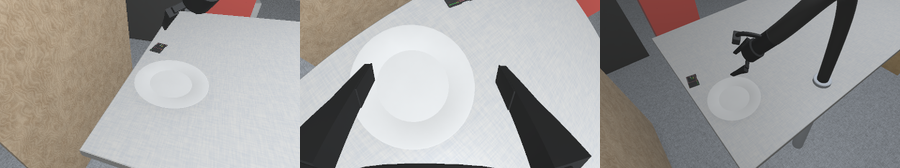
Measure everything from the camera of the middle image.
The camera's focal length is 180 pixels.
Query: Estimate the sideways and vertical offset of the plate from the gripper's line of sight. Use centimeters. Number only. Count right and up as positive.
Result: (-3.9, -14.2)
Query: How far in front of the tool tip does the plate sit along the approach axis, ignoring sideways offset? Use centimeters. Number only.
Result: 17.6
